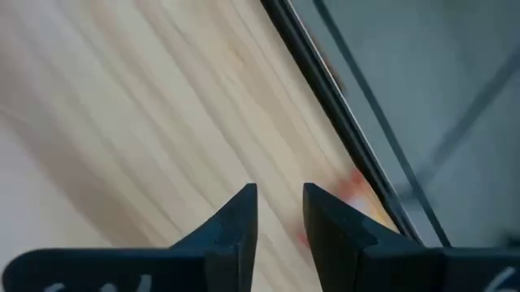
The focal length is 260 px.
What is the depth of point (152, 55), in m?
0.26
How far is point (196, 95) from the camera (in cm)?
27.6
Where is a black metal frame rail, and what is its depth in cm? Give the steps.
Position in the image: (325, 105)
Edges: (333, 125), (353, 114)
Size in pixels = sqrt((353 - 333)^2 + (125 - 114)^2) = 23 px
Actual size ≈ 2.9 cm
Depth = focal length * actual size / size in pixels = 260 * 2.9 / 23 = 32.8 cm
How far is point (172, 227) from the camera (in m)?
0.25
